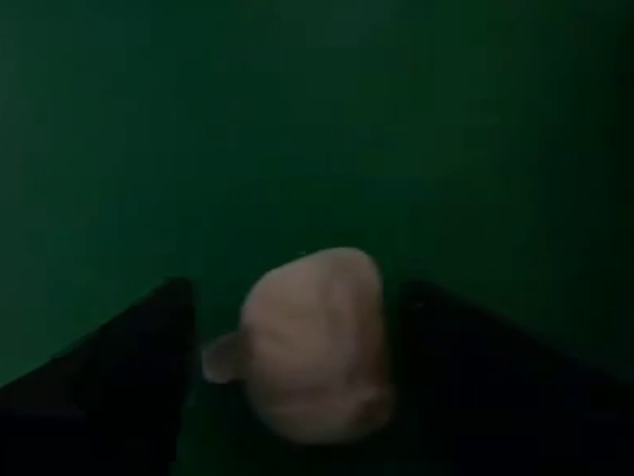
What's the distance to the whitish garlic bulb from the camera position?
A: 0.026 metres B: 0.091 metres C: 0.014 metres D: 0.048 metres
B
